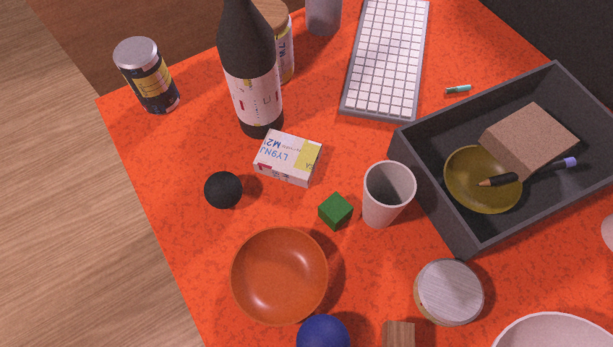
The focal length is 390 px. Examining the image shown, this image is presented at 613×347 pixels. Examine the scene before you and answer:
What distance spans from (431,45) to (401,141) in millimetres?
285

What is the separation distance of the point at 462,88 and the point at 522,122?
0.424ft

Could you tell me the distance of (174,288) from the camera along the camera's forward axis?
1.30 m

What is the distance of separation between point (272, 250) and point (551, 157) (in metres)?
0.42

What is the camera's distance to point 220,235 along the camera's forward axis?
1.880 feet

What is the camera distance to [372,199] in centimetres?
47.8

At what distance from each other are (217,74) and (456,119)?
1.399 ft

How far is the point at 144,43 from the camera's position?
23.07 inches

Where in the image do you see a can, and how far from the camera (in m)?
(448, 293), 0.496 m

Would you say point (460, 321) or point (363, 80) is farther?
point (363, 80)

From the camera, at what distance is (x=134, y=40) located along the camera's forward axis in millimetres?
588

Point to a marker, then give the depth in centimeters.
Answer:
(543, 169), 55.5 centimeters

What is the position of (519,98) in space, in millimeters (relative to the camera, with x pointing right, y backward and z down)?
(370, -674, -130)

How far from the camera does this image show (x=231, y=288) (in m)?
0.51

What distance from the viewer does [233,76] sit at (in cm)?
51.8

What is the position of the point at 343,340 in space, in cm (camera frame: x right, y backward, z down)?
(4.3, -45.2, 19.5)

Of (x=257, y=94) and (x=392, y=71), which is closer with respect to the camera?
(x=257, y=94)

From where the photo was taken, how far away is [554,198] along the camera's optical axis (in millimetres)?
588

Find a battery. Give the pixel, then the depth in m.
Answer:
(457, 89), 0.677 m

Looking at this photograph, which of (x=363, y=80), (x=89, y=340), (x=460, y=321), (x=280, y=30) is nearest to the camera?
(x=460, y=321)
